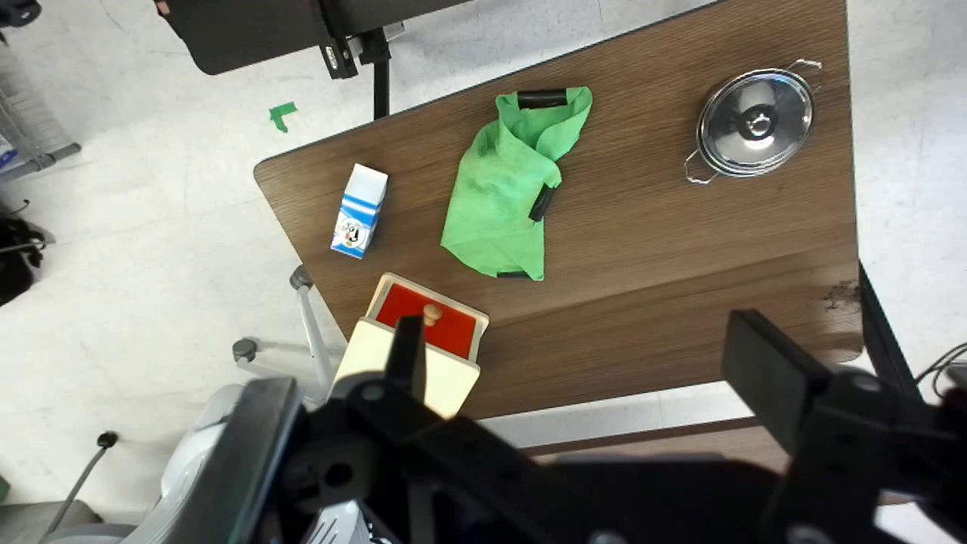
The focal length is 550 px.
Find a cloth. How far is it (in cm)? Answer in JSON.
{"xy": [492, 235], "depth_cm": 65.1}
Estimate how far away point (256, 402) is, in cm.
10.7
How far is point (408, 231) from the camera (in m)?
0.673
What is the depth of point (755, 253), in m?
0.618
